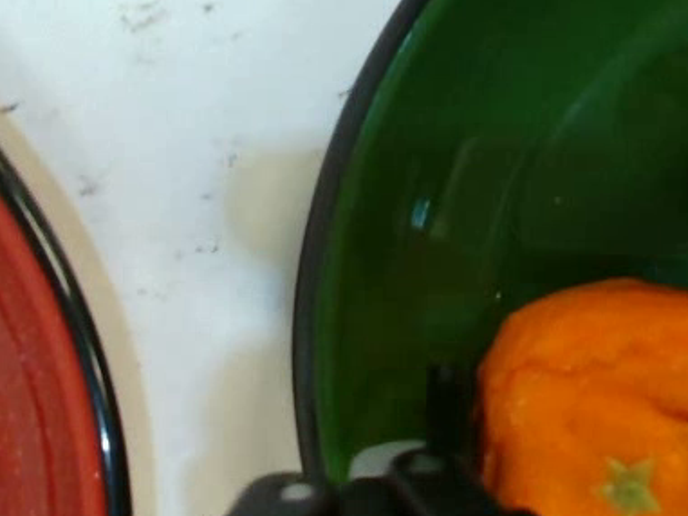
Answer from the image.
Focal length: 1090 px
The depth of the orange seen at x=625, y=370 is 6.7 inches.
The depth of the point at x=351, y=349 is 8.1 inches.
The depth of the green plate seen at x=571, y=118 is 8.5 inches.
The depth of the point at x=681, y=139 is 8.4 inches.
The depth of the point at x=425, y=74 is 8.0 inches.
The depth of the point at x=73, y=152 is 9.3 inches.
